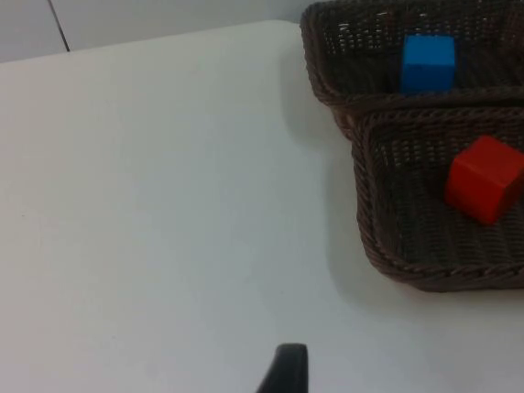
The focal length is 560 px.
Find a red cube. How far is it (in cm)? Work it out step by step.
Pixel: (487, 178)
Edge pixels: (465, 212), (506, 144)
Size in the image = sqrt((506 - 465)^2 + (212 - 144)^2) = 79 px
True size: about 6.7 cm
Distance = focal length * true size / size in the image = 560 * 6.7 / 79 = 47.5 cm
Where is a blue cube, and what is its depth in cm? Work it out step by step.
Pixel: (427, 62)
Edge pixels: (401, 64), (454, 64)
Size in the image = 454 - 401 = 53 px
True size: about 5.2 cm
Distance = focal length * true size / size in the image = 560 * 5.2 / 53 = 54.9 cm
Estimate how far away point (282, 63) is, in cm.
68.4
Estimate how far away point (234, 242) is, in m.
0.51
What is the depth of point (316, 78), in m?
0.54
